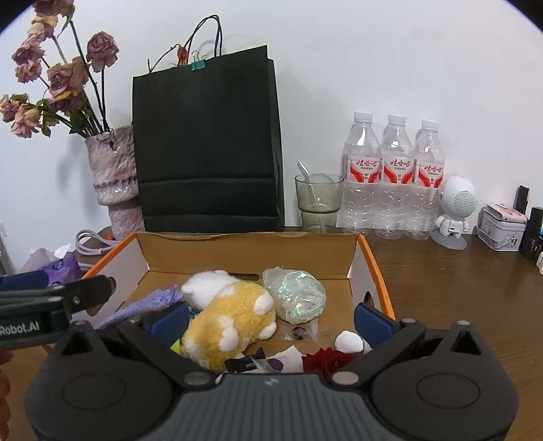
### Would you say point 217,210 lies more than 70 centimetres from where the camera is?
No.

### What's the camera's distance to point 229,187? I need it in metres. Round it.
The camera is 0.38 metres from point 229,187.

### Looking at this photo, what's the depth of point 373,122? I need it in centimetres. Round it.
Its depth is about 39 centimetres.

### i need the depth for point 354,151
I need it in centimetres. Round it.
Its depth is about 38 centimetres.

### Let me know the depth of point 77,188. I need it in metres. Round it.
0.58 metres from the camera.

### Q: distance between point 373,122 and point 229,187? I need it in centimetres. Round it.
It's about 28 centimetres.

